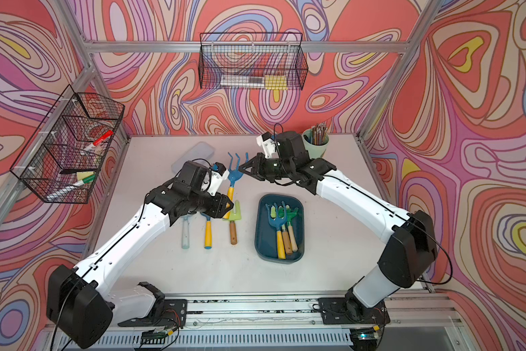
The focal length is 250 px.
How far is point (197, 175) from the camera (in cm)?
61.2
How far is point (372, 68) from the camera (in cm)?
100.2
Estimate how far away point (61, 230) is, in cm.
81.5
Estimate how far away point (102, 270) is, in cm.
42.0
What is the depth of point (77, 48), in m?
0.891
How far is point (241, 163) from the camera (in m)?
0.795
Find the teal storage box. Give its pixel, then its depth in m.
(266, 245), 0.870 m
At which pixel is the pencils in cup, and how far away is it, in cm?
(319, 131), 99.5 cm
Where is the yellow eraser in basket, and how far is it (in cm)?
(280, 80), 92.7 cm
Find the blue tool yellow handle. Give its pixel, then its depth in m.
(277, 222), 0.926 m
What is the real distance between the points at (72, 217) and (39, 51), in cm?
53.6
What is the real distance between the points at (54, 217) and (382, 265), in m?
0.912
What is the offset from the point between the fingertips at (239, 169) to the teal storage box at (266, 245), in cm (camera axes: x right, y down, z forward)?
9.5, 26.9, 8.1
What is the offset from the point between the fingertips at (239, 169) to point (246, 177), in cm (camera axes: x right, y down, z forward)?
2.0, 2.2, -2.8
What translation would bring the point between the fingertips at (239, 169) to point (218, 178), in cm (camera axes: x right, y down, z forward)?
-6.4, 2.0, -7.9
